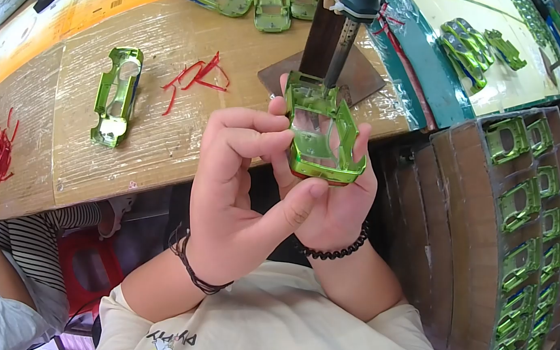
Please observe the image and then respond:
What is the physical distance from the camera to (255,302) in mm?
290

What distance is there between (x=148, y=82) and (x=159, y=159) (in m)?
0.115

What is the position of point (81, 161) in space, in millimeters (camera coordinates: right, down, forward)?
(-272, -15, 263)

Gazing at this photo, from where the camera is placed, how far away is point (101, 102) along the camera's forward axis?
26.1cm

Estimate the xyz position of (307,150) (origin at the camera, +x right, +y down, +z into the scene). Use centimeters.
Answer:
(2.2, -2.0, 20.0)

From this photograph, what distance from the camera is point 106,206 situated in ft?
2.511

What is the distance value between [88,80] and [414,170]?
1.738ft

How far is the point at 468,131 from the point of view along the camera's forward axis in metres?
0.226

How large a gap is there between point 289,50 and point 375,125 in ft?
0.510

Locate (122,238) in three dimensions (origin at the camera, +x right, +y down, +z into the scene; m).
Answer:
(-0.721, 0.304, 0.959)

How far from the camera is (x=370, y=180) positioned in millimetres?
201

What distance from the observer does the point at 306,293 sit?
0.313 metres

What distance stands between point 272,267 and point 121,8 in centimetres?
54.1

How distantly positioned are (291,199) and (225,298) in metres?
0.215

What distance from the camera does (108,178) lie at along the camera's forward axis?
266 millimetres

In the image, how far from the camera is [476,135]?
215 mm

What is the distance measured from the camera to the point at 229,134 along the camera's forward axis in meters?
0.143

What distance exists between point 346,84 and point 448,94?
0.673 feet
